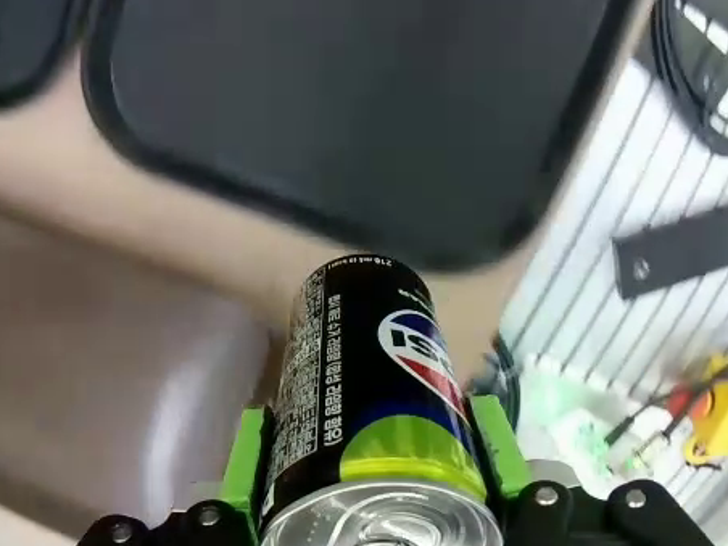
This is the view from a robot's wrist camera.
Operator: From this vantage point, how far off is the spot at (332, 105)? I need it in cm. Use a full sentence.
Robot: The camera's distance to the spot at (332, 105) comes out to 29.6 centimetres.
Operator: For this image, determine the depth of the spot at (709, 176). I need it in cm. Use a full sentence.
Robot: The spot at (709, 176) is at a depth of 46.6 centimetres.
Operator: How far does the camera sit from the spot at (414, 4)? I need it in cm. Use a full sentence.
Robot: The spot at (414, 4) has a depth from the camera of 27.3 centimetres.
Operator: Relative to the camera, is the spot at (693, 200) nearer than the spot at (467, 314)? Yes or no?
Robot: No.
